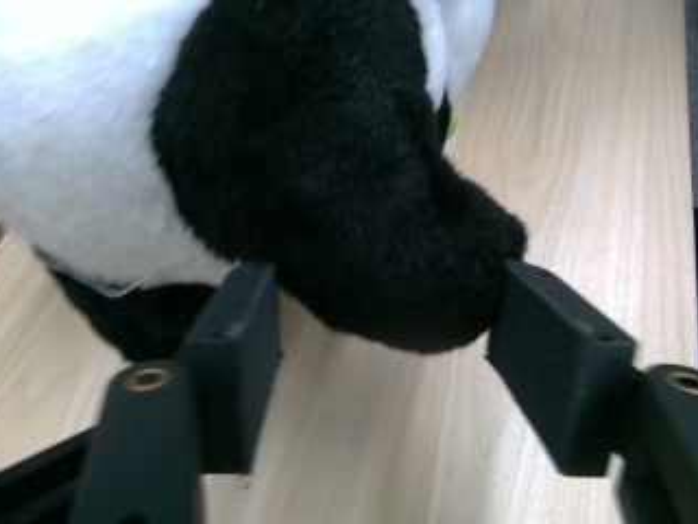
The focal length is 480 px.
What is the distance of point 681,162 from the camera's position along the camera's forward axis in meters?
0.216

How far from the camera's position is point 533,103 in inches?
9.55

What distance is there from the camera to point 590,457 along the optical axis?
0.250 feet

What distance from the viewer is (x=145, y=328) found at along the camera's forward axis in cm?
14.4

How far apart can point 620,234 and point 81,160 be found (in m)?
0.200

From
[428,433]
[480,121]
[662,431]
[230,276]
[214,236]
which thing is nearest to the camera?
[662,431]

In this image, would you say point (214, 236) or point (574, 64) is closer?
point (214, 236)

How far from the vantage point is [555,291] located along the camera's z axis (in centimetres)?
8.4

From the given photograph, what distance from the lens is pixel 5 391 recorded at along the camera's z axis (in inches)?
7.72

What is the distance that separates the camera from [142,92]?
0.107m

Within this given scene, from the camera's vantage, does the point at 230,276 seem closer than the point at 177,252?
Yes

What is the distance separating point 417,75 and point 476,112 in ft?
0.480

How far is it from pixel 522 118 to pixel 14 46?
21.2 centimetres

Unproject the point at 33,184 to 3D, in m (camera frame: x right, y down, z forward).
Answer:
(-0.075, -0.018, 0.111)

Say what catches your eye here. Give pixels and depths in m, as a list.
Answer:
- panda plush (210, 132): 0.105 m

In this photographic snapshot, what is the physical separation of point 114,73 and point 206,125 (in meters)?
0.024

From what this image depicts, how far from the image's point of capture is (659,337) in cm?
17.8

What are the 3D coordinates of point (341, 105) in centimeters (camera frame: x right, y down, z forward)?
(-0.2, -3.5, 10.5)
